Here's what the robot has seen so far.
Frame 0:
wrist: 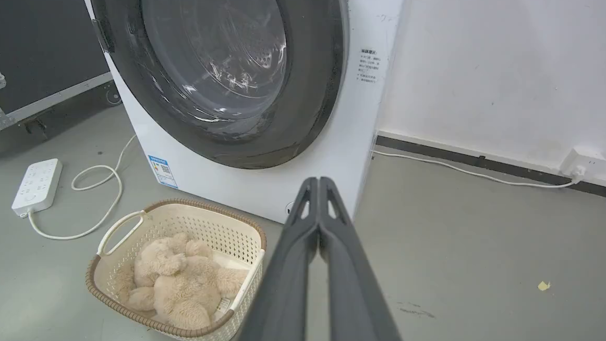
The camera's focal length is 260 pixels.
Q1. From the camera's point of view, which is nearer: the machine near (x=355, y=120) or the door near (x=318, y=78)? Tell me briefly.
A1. the door

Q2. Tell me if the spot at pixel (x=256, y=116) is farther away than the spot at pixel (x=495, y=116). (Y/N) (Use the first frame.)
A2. N

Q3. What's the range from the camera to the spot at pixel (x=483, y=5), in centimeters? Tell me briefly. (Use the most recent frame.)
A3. I'd estimate 66.3 cm.

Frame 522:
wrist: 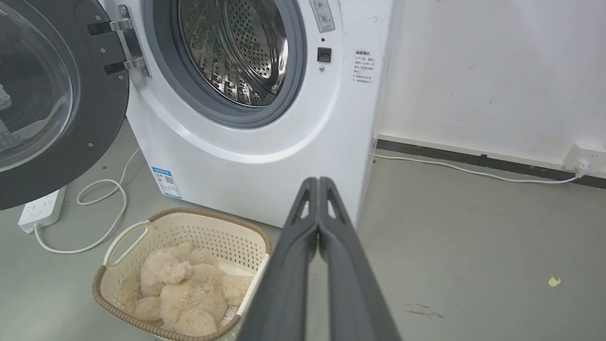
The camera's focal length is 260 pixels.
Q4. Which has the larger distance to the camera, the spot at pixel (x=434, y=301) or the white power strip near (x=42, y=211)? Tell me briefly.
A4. It would be the white power strip near (x=42, y=211).

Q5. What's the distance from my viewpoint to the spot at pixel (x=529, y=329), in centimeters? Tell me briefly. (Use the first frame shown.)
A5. It's 51.3 cm away.

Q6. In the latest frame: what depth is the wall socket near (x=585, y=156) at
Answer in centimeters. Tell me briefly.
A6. About 75.4 cm from the camera.

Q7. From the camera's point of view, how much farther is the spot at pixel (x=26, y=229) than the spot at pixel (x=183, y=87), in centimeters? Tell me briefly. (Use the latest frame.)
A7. About 18.2 cm further away.

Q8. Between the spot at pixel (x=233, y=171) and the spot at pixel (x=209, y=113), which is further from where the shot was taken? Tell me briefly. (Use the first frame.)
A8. The spot at pixel (x=233, y=171), by depth.

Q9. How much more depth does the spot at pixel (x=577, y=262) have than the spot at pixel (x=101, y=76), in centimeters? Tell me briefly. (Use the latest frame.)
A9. Around 10.9 cm deeper.

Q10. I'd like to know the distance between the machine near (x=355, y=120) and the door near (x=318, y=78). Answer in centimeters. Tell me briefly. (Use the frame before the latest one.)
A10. Just about 10.3 cm.

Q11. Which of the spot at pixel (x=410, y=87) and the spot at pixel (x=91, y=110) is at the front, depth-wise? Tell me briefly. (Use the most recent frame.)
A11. Pretty sure it's the spot at pixel (x=91, y=110).

